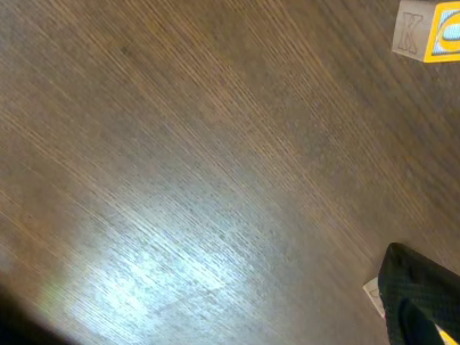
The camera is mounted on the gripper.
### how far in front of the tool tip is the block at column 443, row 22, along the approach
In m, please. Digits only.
0.124

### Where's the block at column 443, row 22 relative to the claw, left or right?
right

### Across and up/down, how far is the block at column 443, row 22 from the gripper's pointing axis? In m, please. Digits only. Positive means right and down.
[0.137, -0.045]

